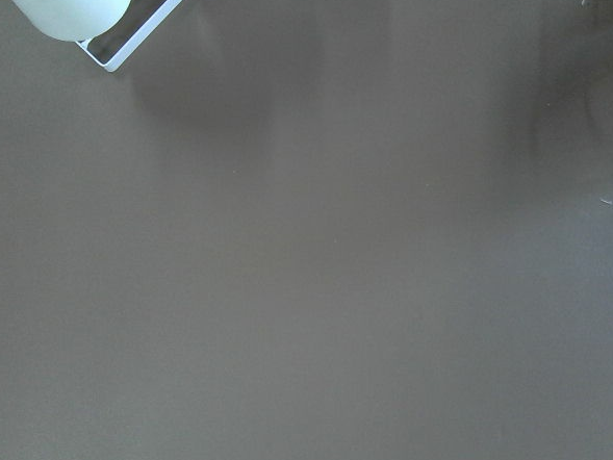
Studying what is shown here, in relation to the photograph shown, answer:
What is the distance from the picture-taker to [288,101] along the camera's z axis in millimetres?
393

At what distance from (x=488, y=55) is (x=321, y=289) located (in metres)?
0.232

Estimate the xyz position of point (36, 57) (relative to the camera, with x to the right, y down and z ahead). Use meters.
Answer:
(-0.219, -0.140, 0.396)

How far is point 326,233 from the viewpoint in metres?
0.390

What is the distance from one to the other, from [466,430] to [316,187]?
0.229m

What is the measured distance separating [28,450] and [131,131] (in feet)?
0.890

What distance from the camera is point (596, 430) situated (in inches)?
15.10

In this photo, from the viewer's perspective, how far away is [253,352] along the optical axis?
388 millimetres

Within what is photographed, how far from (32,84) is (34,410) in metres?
0.264

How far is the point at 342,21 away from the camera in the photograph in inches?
15.50

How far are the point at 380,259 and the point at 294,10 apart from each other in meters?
0.213

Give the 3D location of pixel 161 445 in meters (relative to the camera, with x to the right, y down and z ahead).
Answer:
(-0.116, 0.174, 0.387)

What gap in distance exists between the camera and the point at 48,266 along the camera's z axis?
392 mm

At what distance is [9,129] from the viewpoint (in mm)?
395

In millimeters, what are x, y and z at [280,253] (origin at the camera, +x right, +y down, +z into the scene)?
(-21, 19, 390)

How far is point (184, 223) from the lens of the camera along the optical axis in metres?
0.392

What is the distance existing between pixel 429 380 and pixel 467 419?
1.74 inches

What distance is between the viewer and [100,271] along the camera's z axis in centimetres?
39.2
